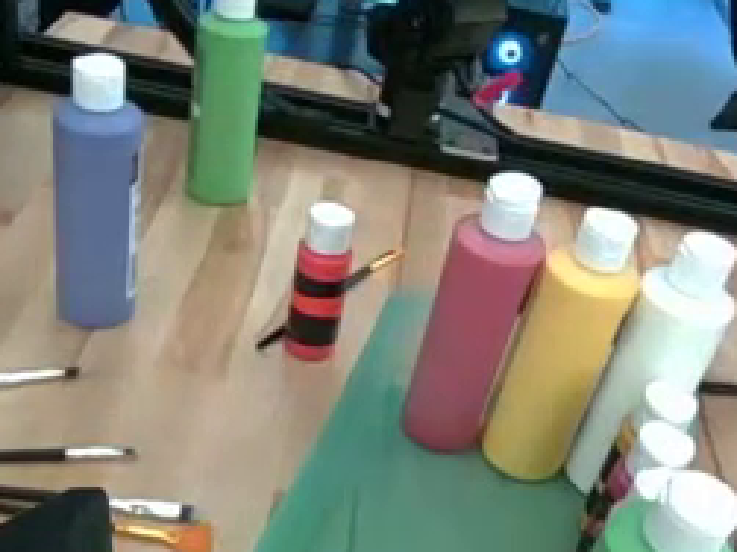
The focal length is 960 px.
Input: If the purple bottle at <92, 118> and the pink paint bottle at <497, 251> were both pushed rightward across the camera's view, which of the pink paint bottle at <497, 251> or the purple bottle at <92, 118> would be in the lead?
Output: the pink paint bottle
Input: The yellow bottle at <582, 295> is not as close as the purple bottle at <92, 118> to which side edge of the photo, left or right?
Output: left
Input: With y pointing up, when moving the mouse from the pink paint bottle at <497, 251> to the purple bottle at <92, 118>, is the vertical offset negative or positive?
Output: positive
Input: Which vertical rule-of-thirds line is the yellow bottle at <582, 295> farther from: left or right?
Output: left
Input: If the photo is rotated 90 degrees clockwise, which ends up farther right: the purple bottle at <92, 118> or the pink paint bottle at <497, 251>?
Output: the purple bottle
